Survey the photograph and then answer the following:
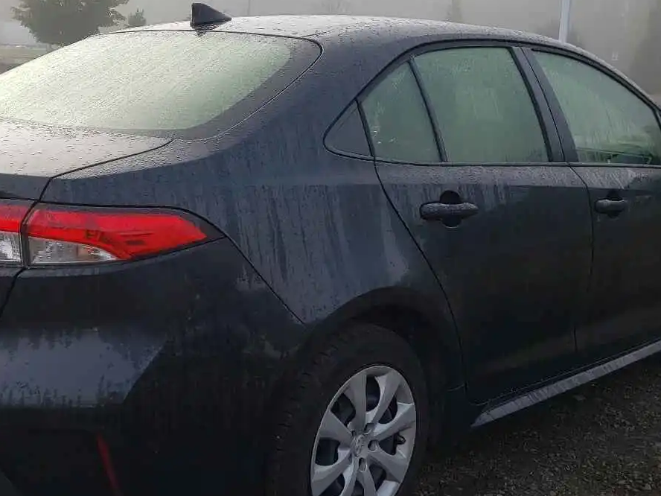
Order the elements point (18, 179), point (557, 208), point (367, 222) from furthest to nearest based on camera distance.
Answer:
point (557, 208)
point (367, 222)
point (18, 179)

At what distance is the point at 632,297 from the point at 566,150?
738 mm

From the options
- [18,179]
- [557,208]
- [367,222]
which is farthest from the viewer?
[557,208]

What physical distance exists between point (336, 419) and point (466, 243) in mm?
734

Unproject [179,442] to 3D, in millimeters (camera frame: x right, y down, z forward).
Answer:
(-372, 476, 2240)

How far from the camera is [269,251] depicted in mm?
2365

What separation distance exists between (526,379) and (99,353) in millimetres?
1749

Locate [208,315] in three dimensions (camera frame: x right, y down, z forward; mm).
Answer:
(-298, 164, 2230)

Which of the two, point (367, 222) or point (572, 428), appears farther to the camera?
point (572, 428)

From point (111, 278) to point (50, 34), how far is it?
46.8 meters

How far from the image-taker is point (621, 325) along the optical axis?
382cm

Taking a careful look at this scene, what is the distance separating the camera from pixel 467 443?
366 cm

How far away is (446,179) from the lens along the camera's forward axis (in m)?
2.92

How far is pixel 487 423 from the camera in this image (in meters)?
3.21

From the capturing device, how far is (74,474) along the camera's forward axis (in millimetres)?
2165

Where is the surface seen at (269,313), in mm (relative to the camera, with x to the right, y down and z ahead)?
(-156, 167, 2339)

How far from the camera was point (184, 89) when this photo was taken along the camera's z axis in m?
2.73

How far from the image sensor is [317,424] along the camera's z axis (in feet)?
8.19

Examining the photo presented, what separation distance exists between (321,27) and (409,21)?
38 cm

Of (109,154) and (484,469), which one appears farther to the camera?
(484,469)

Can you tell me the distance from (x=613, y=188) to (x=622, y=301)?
1.53 ft

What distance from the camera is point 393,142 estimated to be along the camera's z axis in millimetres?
2824
